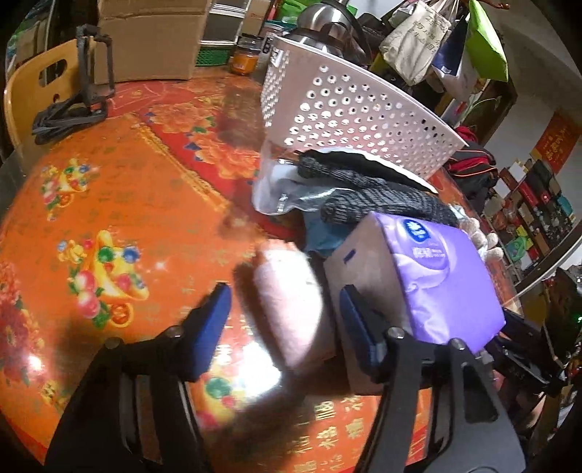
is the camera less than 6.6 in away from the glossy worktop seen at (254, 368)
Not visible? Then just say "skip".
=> yes
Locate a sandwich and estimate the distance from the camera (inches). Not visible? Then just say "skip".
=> skip
